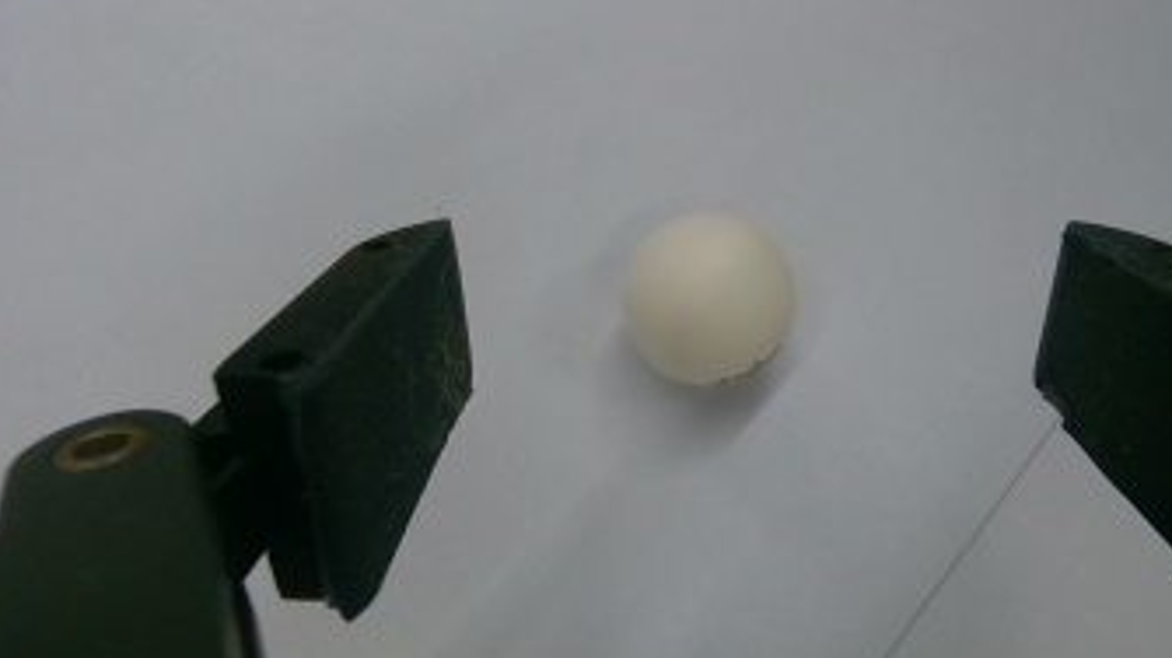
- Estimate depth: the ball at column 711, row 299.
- 16.1 cm
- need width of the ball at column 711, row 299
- 3.8 cm
